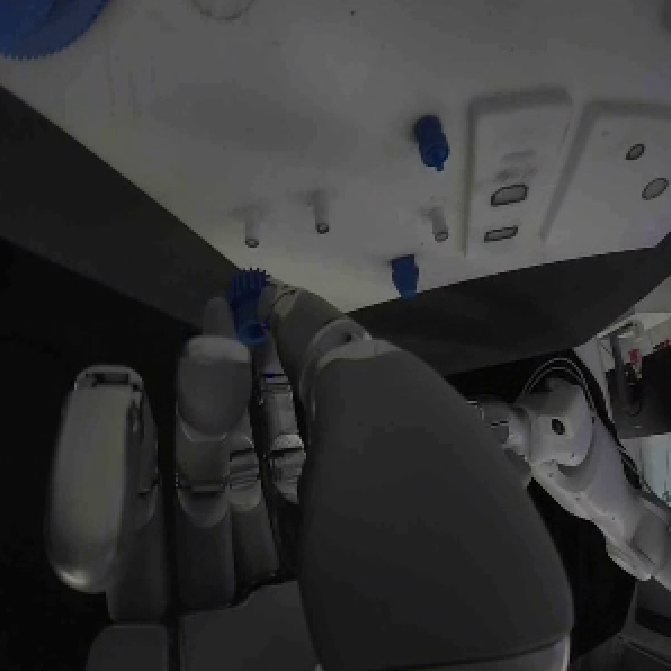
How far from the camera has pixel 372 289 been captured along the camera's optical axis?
0.276 m

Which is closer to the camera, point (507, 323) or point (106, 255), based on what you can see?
point (106, 255)

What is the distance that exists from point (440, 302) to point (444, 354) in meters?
0.191

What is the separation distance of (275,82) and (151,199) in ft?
0.288

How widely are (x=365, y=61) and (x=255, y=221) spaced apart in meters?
0.100

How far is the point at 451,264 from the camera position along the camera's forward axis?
0.830 ft

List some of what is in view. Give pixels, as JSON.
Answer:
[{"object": "small blue gear", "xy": [248, 298]}]

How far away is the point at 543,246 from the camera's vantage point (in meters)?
0.225

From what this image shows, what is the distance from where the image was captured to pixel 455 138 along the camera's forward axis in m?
0.142

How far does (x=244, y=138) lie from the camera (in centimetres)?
13.0

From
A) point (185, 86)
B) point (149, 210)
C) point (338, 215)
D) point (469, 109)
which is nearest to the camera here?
point (185, 86)

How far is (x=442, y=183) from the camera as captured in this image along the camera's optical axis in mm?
171

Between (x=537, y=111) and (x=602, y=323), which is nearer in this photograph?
(x=537, y=111)

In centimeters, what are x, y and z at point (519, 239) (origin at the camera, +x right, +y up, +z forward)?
(14.4, 6.5, 21.4)

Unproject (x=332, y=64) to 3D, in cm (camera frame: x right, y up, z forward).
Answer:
(-0.1, 8.9, 10.7)

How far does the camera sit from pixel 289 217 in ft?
0.605

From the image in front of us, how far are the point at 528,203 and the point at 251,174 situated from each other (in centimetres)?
17.3

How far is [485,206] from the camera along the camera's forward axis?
0.584ft
